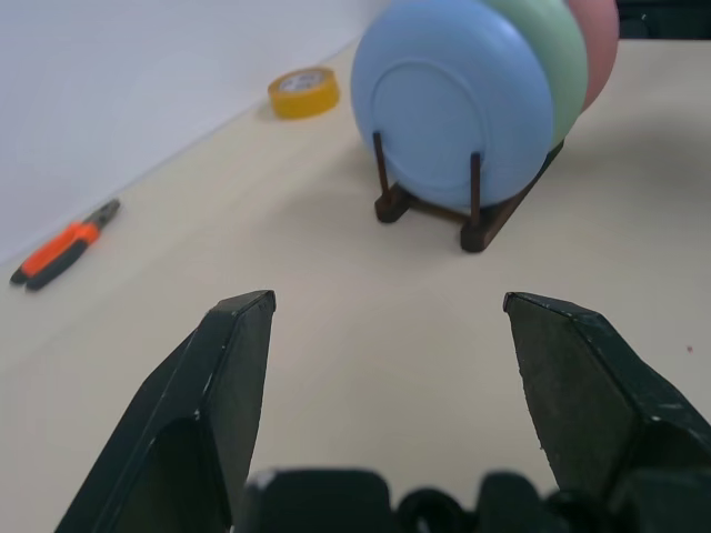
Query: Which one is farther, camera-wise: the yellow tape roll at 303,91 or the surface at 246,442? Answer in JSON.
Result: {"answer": "yellow tape roll at 303,91"}
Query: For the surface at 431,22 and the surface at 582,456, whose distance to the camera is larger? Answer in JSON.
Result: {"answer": "surface at 431,22"}
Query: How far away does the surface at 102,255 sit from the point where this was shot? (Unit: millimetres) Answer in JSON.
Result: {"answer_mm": 469}
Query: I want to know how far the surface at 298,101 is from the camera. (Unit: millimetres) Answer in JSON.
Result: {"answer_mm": 599}
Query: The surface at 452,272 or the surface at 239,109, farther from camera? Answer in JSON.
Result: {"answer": "surface at 239,109"}
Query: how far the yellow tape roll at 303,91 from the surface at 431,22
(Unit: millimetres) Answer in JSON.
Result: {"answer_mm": 342}
